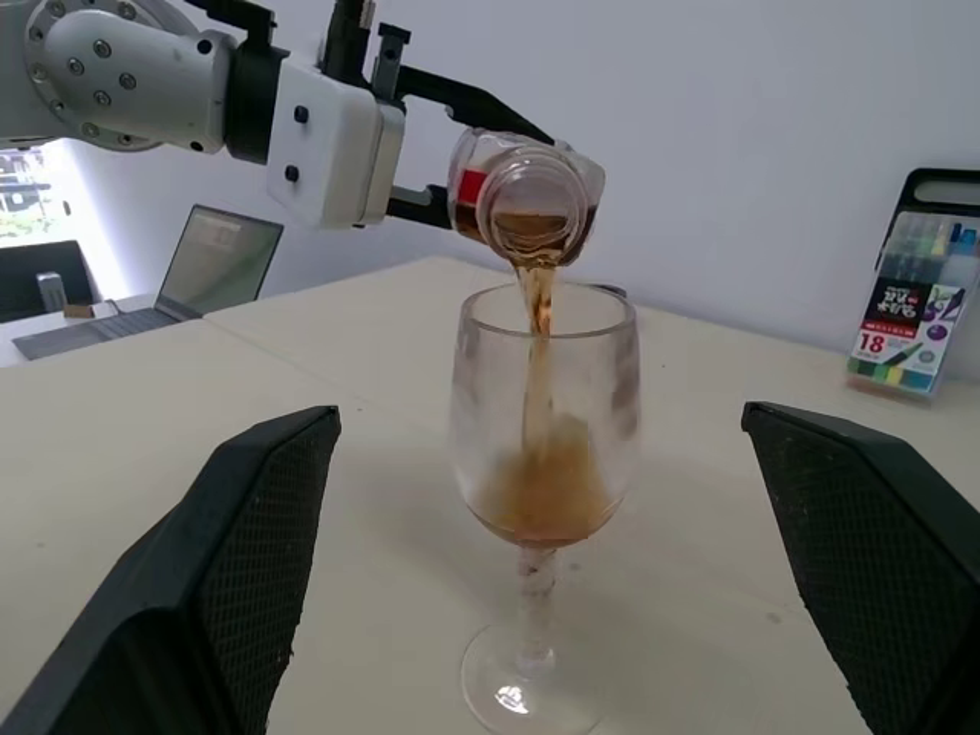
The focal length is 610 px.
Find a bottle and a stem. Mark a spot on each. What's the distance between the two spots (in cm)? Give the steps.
Bottle: pixel (525, 195), depth ≈ 19.6 cm
Stem: pixel (536, 567), depth ≈ 24.0 cm
Offset in the image plane ≈ 13.4 cm
Depth offset = 24.0 − 19.6 = 4.4 cm
Straight-line distance = √(offset in the image plane² + depth offset²) = √(13.4² + 4.4²) = 14.1 cm
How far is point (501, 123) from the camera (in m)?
0.27
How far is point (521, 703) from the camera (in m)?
0.26
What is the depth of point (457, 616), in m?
0.31
